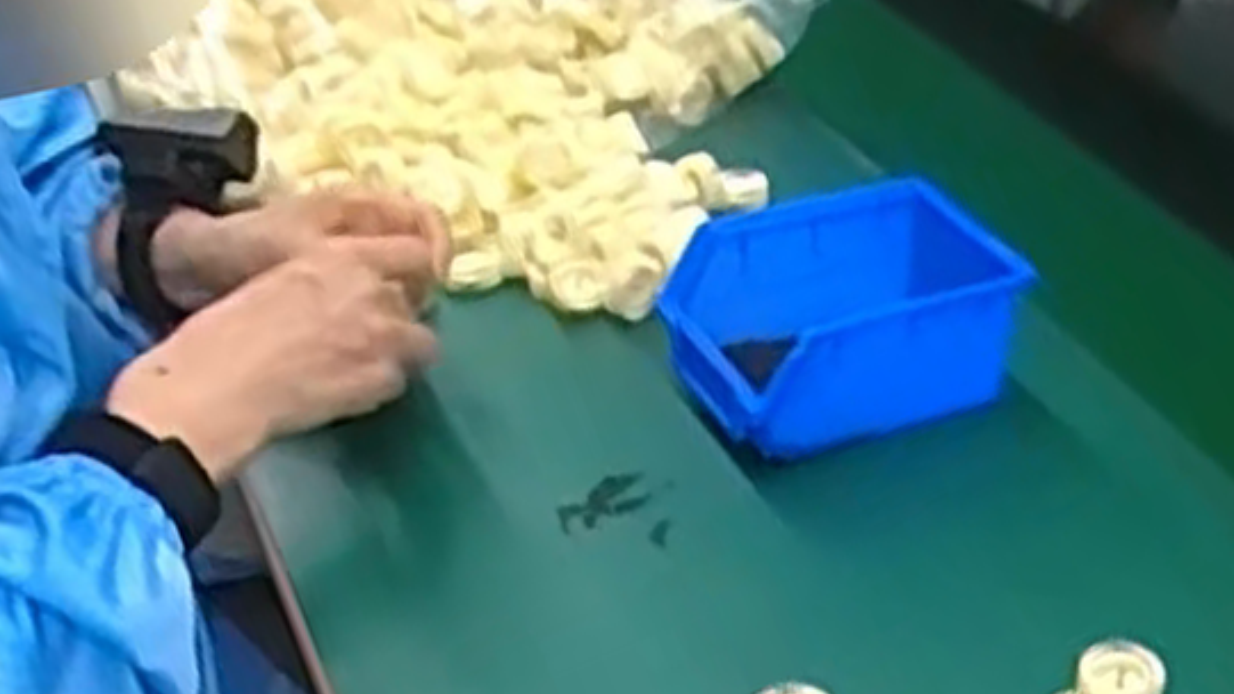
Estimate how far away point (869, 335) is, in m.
0.756
